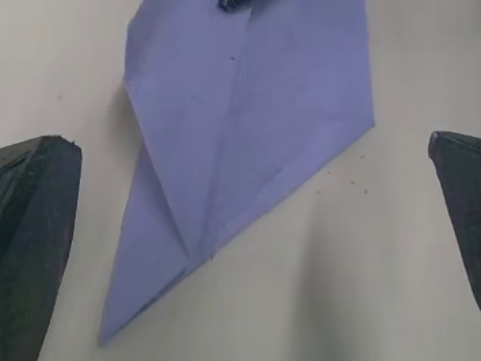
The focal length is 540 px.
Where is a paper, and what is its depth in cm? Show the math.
Location: (248, 98)
Opposite edges: (133, 105), (369, 127)
Size in the image = √((369 - 133)² + (127 - 105)²) = 237 px
Real size ≈ 7.5 cm
Depth = focal length · real size / size in the image = 540 · 7.5 / 237 = 17.1 cm
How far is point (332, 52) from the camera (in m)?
0.186
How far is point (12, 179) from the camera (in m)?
0.072
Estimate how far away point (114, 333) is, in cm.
13.6
